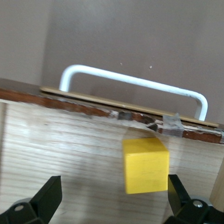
Query: What distance is the block near (145, 165) from the camera at, in inches? Roughly is fine. Leave out the unit.
Result: 7
Query: How far is the spot at (2, 143) from me, looking through this camera, in inches? Roughly is fine. Leave out the unit.
Result: 9
Query: Which is nearer in depth, the spot at (34, 93) or the spot at (89, 136)?
Result: spot at (34, 93)
Query: depth from camera for the spot at (154, 17)
I need it in inches. Roughly is fine. Leave out the unit.
Result: 12
Query: Which has the lower depth value, the spot at (36, 32) or the spot at (23, 138)?
Result: spot at (23, 138)
Query: Checking: how far is the spot at (154, 17) from the block near (145, 165), in inches? Roughly is fine. Leave out the unit.
Result: 10
Query: What's the camera's distance to the spot at (41, 131), in inches? Roughly is fine. Leave out the unit.
Result: 9
